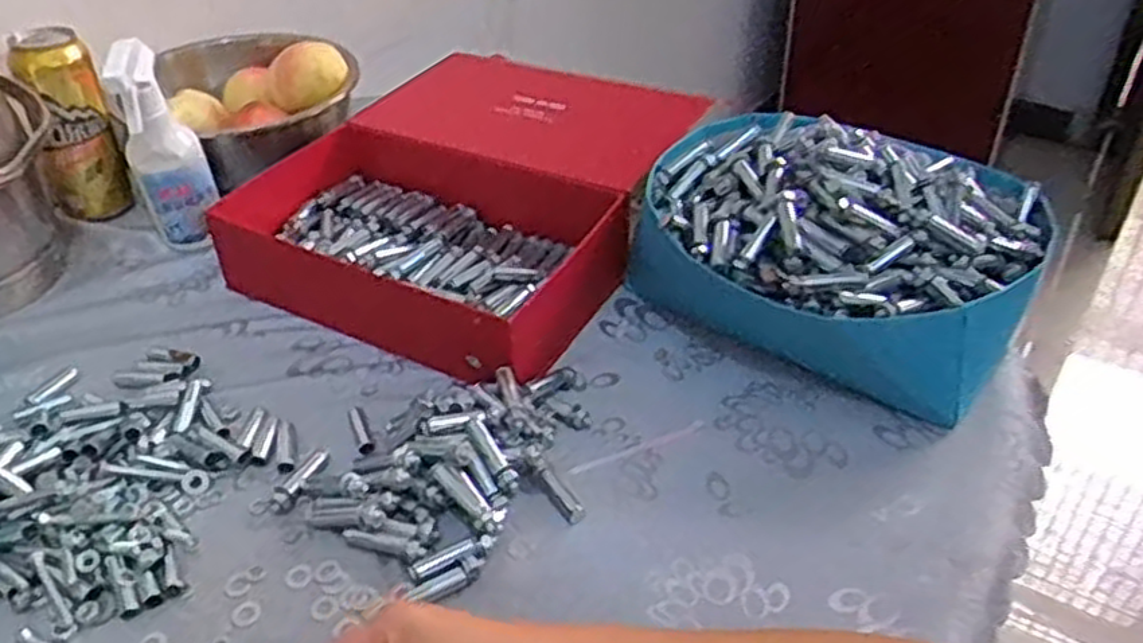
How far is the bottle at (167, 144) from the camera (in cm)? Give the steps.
Edge pixels: (119, 39), (198, 249)
Physical span ~ 18.8 cm
Apparent span = sqrt((198 - 119)**2 + (249 - 39)**2) = 224 px
Focal length ~ 900 px
Distance from the camera = focal length * physical span / apparent span = 900 * 18.8 / 224 = 75.5 cm
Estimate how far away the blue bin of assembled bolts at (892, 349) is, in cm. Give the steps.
Edge pixels: (649, 172), (1024, 320)
Physical span ~ 31.4 cm
Apparent span = sqrt((1024 - 649)**2 + (320 - 172)**2) = 403 px
Distance from the camera = focal length * physical span / apparent span = 900 * 31.4 / 403 = 70.1 cm
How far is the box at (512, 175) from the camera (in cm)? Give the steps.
Edge pixels: (227, 286), (711, 102)
Physical span ~ 46.5 cm
Apparent span = sqrt((711 - 227)**2 + (286 - 102)**2) = 518 px
Distance from the camera = focal length * physical span / apparent span = 900 * 46.5 / 518 = 80.8 cm
